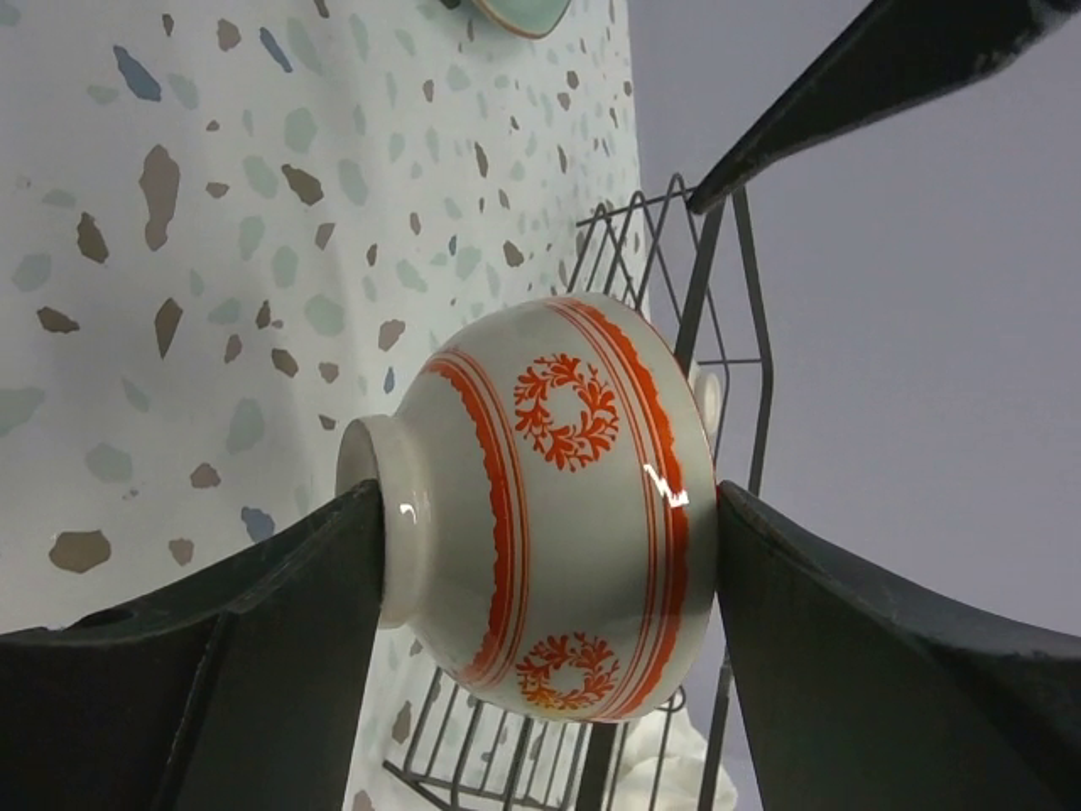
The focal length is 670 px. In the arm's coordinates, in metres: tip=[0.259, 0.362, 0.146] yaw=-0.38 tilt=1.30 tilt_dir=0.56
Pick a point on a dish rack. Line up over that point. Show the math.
Dish rack: pixel (583, 781)
Going straight down, the gripper lands at: (165, 474)
Gap right in the picture ≈ 0.093 m
Gap up in the picture ≈ -0.116 m
Picture right, in the arm's axes = (cos(yaw), sin(yaw)) = (cos(-0.38), sin(-0.38)) = (0.929, -0.371)
Picture up, in the arm's axes = (-sin(yaw), cos(yaw)) = (0.371, 0.929)
Move = gap right · picture right + gap up · picture up = 0.093 · (0.929, -0.371) + (-0.116) · (0.371, 0.929) = (0.043, -0.142) m
Goal = tip + move = (0.259, 0.362) + (0.043, -0.142) = (0.302, 0.220) m
Distance to move = √(0.043² + (-0.142)²) = 0.148 m
Lined up to begin with (within 0.02 m)? 0.148 ≥ 0.02, so no
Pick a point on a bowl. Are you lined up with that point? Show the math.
Bowl: pixel (543, 460)
Going straight down, the gripper lands at: (165, 474)
Gap right in the picture ≈ -0.021 m (measured parallel to the ground, though from here the point appears right of the landing spot)
Gap up in the picture ≈ 0.010 m
Picture right, in the arm's axes = (cos(yaw), sin(yaw)) = (cos(-0.38), sin(-0.38)) = (0.929, -0.371)
Picture up, in the arm's axes = (-sin(yaw), cos(yaw)) = (0.371, 0.929)
Move = gap right · picture right + gap up · picture up = -0.021 · (0.929, -0.371) + 0.010 · (0.371, 0.929) = (-0.016, 0.017) m
Goal = tip + move = (0.259, 0.362) + (-0.016, 0.017) = (0.243, 0.379) m
Distance to move = √((-0.016)² + 0.017²) = 0.023 m
Lined up (within 0.02 m)? 0.023 ≥ 0.02, so no
